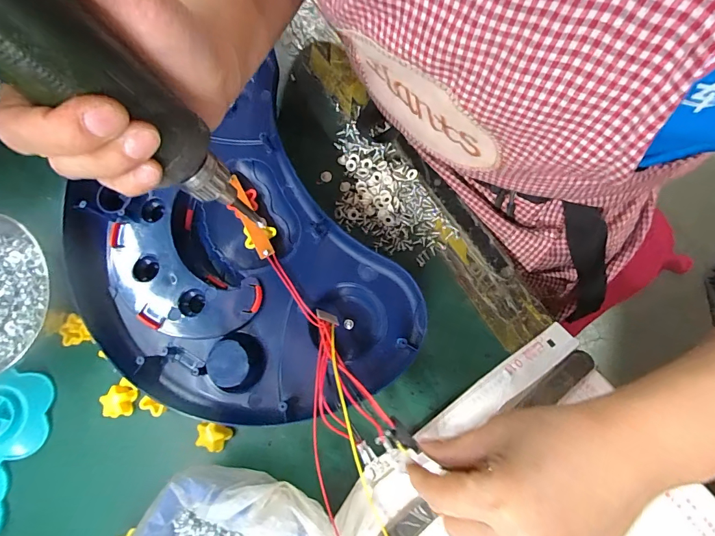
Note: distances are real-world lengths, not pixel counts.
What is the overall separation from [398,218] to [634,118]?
0.635 ft

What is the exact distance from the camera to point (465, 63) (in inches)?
6.71

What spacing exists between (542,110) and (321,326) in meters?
0.186

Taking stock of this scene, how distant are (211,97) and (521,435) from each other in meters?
0.240

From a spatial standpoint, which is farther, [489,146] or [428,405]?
[428,405]

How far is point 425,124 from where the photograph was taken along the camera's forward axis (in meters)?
0.254

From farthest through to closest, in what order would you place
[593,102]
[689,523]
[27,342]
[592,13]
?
[27,342] > [689,523] > [593,102] > [592,13]

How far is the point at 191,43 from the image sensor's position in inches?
6.74

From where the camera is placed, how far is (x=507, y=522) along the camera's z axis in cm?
17.1

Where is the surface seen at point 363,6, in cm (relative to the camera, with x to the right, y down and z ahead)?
(0.3, -12.7, 18.5)

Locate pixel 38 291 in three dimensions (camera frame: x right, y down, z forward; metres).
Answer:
(-0.250, 0.018, 0.298)

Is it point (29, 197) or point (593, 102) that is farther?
point (29, 197)

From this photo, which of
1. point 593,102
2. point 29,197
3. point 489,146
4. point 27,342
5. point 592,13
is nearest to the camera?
point 592,13

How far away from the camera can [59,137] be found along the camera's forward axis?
142 mm

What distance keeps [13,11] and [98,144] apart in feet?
0.146

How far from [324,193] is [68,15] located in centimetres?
22.3

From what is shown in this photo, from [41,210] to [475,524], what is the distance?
0.457 m

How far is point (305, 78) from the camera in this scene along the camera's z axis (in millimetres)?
379

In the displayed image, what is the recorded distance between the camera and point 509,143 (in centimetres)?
20.1

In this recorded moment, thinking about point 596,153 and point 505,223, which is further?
point 505,223

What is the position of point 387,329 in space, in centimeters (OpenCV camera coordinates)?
(2.2, 4.5, 27.7)

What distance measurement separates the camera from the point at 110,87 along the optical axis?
0.481 feet

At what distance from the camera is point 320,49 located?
0.379 m
